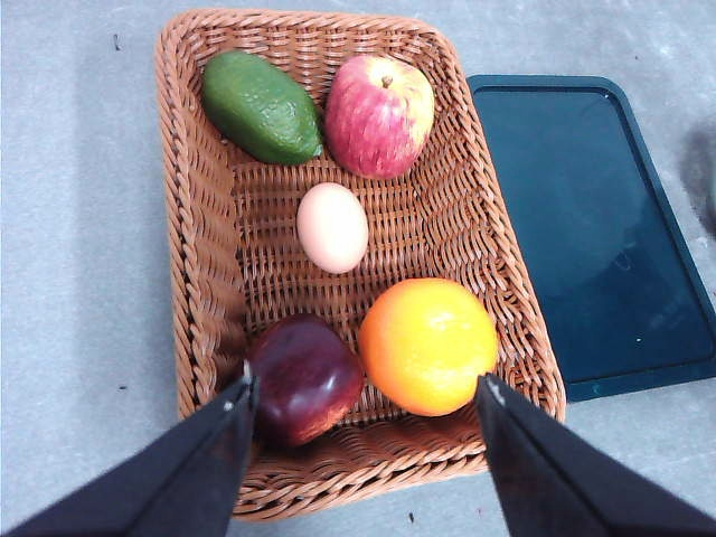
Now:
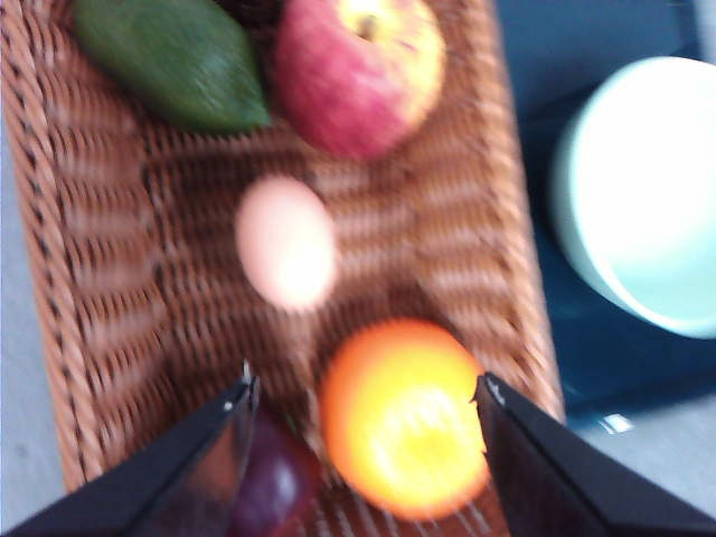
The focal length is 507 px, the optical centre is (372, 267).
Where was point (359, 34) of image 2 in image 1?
[381, 85]
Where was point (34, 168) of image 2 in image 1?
[177, 158]
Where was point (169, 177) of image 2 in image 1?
[250, 195]
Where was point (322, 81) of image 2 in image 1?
[358, 109]
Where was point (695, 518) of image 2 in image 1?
on the gripper
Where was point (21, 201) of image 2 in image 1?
[167, 177]
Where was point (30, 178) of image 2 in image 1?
[174, 163]
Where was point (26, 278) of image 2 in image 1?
[144, 263]
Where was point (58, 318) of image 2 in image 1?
[184, 247]
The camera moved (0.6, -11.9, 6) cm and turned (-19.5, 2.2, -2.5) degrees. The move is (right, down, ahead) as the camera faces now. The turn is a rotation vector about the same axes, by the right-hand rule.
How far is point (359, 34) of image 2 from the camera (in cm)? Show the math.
Same point in image 1: (381, 85)
Lens distortion: small
Corrected for the turn = (381, 85) rotated by (19.5, -2.2, 2.5) degrees = (375, -147)
Parallax in y = -147 − 34 = -181 px
Pixels from centre = -147 − 267 = -414 px
Depth = (focal length × move down − pixels from centre × move ahead) ÷ parallax = (507 × (-11.9) − (-414) × 6) ÷ (-181) = (-6033.3 − (-2484)) ÷ (-181) = -3549.3 ÷ (-181) = 19.6 cm
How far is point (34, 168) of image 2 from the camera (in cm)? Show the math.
Same point in image 1: (177, 158)
Lens distortion: small
Corrected for the turn = (177, 158) rotated by (19.5, -2.2, 2.5) degrees = (132, -60)
Parallax in y = -60 − 168 = -228 px
Pixels from centre = -60 − 267 = -327 px
Depth = (focal length × move down − pixels from centre × move ahead) ÷ parallax = (507 × (-11.9) − (-327) × 6) ÷ (-228) = (-6033.3 − (-1962)) ÷ (-228) = -4071.3 ÷ (-228) = 17.9 cm
